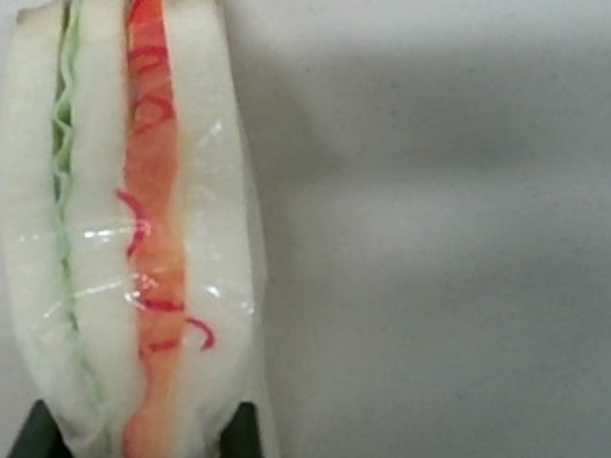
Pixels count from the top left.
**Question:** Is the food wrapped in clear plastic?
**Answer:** Yes, it is in a shiny clear wrapper.

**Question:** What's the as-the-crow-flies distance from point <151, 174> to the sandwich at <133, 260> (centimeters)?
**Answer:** Approx. 1.7 centimetres

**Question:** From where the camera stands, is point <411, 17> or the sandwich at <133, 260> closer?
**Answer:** The sandwich at <133, 260>

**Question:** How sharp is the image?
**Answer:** It is somewhat soft and grainy, with little fine detail.

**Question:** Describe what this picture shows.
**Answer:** A wrapped white-bread sandwich with green and orange-red layers lies on the left of a plain pale grey surface, with two dark gripper tips at the bottom edge.

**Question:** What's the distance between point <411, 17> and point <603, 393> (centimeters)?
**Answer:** Approx. 11.1 centimetres

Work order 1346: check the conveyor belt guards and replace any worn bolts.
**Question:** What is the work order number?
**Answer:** Work order 1346

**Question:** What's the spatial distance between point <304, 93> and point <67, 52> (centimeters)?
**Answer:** Approx. 5.9 centimetres

